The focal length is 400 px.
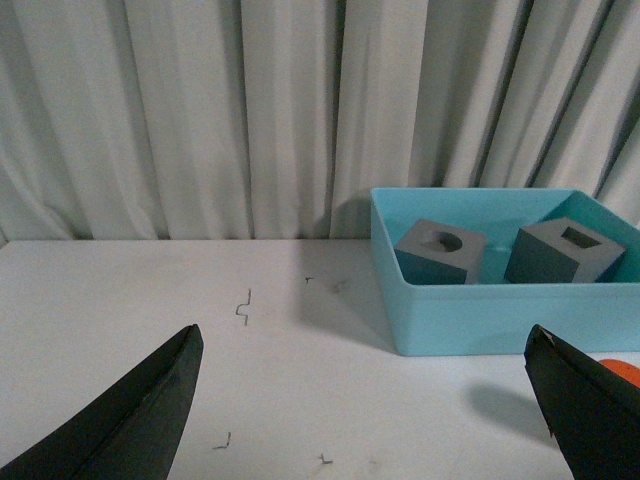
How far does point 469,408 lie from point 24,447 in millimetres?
408

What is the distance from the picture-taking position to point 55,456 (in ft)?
0.198

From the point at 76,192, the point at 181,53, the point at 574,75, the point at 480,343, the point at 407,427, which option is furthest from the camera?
the point at 76,192

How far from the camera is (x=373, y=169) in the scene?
0.571 metres

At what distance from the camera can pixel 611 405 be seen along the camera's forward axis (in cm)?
7.4

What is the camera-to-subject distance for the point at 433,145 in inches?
22.79

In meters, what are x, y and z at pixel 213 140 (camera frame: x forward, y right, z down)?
(0.541, -0.144, -0.143)

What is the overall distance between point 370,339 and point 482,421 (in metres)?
0.142

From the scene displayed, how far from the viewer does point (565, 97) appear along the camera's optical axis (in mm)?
543

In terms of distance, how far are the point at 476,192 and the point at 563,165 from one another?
13.8 cm

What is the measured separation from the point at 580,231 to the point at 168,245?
23.09 inches

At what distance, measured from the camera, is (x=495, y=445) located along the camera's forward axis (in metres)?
0.354

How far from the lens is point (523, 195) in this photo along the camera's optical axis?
1.926ft

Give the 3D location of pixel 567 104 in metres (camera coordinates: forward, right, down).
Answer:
(0.550, 0.345, -0.197)

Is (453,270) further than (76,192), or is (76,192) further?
(76,192)

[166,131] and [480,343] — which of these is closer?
[480,343]

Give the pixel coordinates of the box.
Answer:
(480,310)

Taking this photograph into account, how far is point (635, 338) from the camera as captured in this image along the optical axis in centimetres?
43.9
